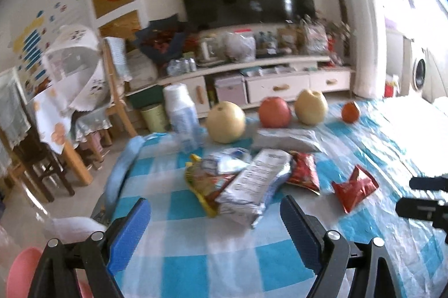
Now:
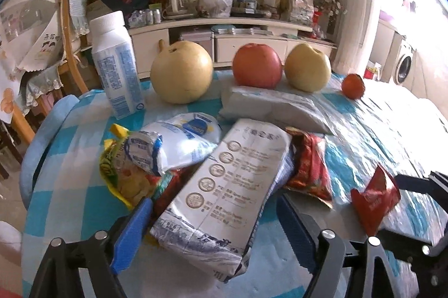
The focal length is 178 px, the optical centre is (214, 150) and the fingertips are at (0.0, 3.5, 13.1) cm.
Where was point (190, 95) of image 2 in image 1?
[232, 137]
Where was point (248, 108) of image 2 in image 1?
[266, 143]
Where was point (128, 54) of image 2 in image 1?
[191, 112]
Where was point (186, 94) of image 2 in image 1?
[229, 137]
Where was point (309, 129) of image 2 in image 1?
[305, 150]
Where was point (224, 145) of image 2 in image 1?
[253, 163]
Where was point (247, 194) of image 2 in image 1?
[263, 183]
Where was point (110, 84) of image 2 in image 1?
[180, 131]
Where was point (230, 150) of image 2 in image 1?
[256, 165]
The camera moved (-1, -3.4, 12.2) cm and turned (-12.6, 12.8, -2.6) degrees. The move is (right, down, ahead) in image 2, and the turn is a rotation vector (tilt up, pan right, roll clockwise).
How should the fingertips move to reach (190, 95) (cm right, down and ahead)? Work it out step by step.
Same point in image 1: (232, 137)
Lens distortion: small
With the camera's turn undone = (232, 137) rotated by (12.6, -12.8, 2.6) degrees = (193, 96)
Parallax in x = 193 - 190 = 3 px, too small to triangulate
Depth by eye: about 20.4 cm
Right of the camera: about -2.9 cm
Down from the camera: about -6.7 cm
From the fingertips = (right, down, depth) - fingertips = (-2.9, -6.7, 20.4) - (0.0, 3.5, 13.1) = (-2.9, -10.2, 7.3) cm
If I closed now, would that point be between the fingertips? no
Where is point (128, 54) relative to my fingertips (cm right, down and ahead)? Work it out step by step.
Same point in image 1: (191, 112)
Lens distortion: too large to triangulate
Depth by eye: about 15.8 cm
Right of the camera: about -9.4 cm
Down from the camera: about -10.6 cm
From the fingertips = (right, down, depth) - fingertips = (-9.4, -10.6, 15.8) - (0.0, 3.5, 13.1) = (-9.4, -14.1, 2.7) cm
If I closed now, would that point be between the fingertips? no
